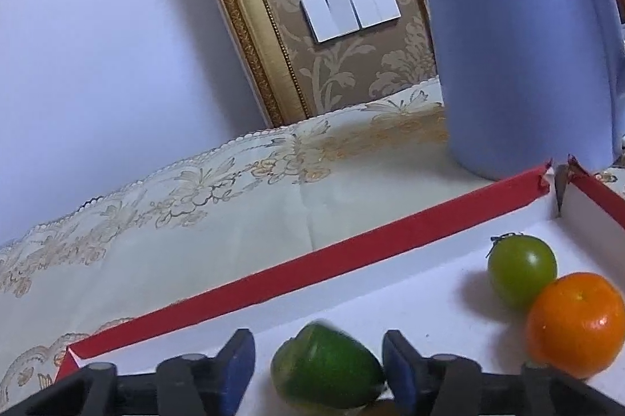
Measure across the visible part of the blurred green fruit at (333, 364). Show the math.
True size ≈ 2.8 cm
Edge pixels: (305, 404), (353, 338)
Size in pixels = √((353 - 305)² + (404 - 338)²) = 82 px
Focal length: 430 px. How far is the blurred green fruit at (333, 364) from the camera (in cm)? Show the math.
Distance = focal length × true size / size in pixels = 430 × 2.8 / 82 = 14.7 cm
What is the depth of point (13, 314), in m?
0.36
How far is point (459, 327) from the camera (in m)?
0.19
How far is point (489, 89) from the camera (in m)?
0.25
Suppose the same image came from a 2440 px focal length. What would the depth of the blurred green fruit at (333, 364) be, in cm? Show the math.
Distance = focal length × true size / size in pixels = 2440 × 2.8 / 82 = 83.3 cm
